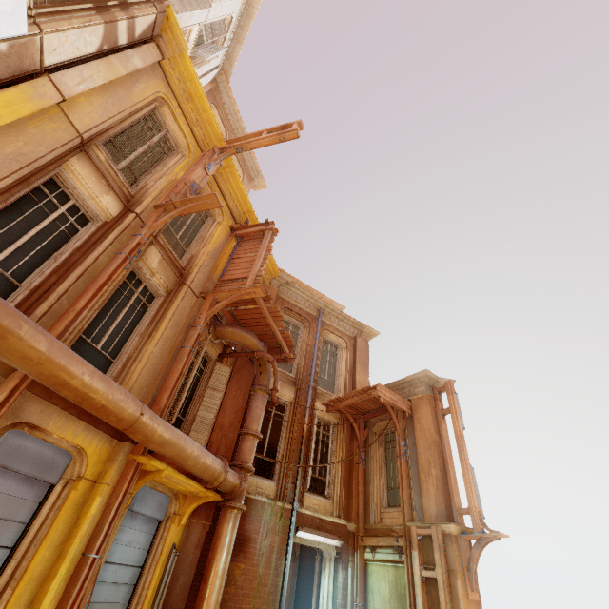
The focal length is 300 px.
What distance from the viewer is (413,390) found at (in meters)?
11.3

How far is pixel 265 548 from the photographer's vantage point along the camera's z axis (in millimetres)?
8281

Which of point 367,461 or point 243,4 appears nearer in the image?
point 367,461

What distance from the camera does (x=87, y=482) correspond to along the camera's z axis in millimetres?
5273

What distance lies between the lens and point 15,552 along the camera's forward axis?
14.4 feet

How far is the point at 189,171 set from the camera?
8.59 meters

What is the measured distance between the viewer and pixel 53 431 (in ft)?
15.9

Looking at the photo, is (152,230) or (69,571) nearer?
(69,571)

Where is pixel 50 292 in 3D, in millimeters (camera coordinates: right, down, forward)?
(-4268, -200, 5125)

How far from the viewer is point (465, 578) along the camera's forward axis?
24.4ft

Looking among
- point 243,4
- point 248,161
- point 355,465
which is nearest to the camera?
point 355,465

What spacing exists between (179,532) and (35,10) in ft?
33.6

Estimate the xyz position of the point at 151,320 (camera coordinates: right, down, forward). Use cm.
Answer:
(-371, 38, 739)

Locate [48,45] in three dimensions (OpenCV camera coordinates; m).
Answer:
(-4.14, -4.18, 4.91)

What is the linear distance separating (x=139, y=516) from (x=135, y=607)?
163 cm

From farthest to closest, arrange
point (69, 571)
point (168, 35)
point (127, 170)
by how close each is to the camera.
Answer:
point (168, 35) → point (127, 170) → point (69, 571)

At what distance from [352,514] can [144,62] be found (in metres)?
14.2

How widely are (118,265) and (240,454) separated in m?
5.89

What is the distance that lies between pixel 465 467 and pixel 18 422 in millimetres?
10130

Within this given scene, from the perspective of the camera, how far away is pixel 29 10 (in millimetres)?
4461

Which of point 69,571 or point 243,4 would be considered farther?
point 243,4

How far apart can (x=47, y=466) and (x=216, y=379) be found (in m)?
4.87

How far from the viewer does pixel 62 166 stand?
5.65 metres
